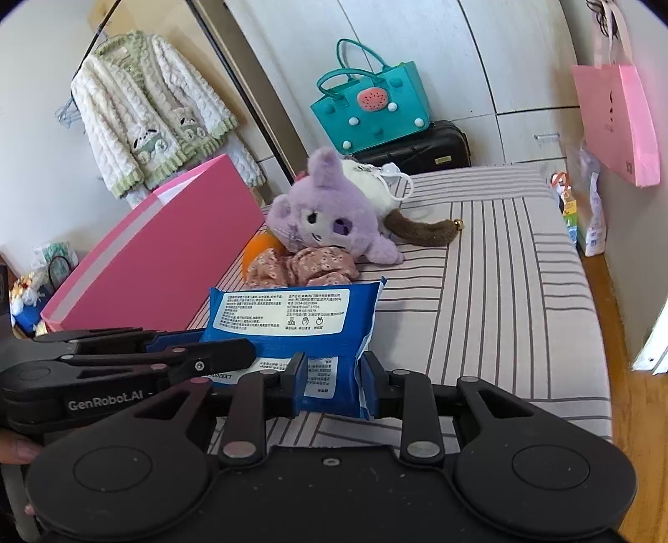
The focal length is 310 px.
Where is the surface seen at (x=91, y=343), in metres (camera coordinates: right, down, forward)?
(-0.145, 0.033, 0.145)

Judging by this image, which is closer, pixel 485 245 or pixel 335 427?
pixel 335 427

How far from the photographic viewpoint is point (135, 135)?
82.1 centimetres

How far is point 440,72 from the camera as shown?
752 mm

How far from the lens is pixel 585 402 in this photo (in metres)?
0.107

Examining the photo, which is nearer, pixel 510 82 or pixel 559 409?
pixel 559 409

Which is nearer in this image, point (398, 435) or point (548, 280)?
point (398, 435)

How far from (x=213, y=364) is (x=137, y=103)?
1139mm

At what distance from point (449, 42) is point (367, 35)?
0.254 m

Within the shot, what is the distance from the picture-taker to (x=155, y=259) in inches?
10.63

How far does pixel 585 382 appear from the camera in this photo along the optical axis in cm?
11.4

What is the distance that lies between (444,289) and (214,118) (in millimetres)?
1168

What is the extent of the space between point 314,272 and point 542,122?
1.038 meters

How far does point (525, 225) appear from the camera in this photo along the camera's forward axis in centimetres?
21.3

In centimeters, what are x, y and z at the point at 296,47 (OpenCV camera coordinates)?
(-11.5, -80.3, 80.0)

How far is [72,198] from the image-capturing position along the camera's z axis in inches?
42.64

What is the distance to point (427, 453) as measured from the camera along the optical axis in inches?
2.15

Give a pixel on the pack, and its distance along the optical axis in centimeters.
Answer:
(301, 322), 16.9 centimeters
